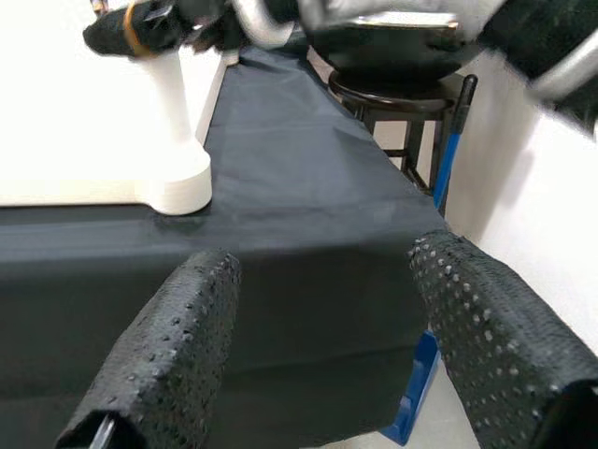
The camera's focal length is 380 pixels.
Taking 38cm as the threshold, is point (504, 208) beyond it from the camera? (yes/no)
Yes.
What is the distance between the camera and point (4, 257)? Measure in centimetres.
I'd estimate 27.9cm.
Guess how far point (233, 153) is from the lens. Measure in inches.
Looks like 16.5in.
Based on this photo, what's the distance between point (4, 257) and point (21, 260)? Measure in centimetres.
My estimate is 1.2cm.
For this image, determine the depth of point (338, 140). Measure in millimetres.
Point (338, 140) sits about 450mm away.
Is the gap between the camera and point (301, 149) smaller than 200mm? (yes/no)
No.
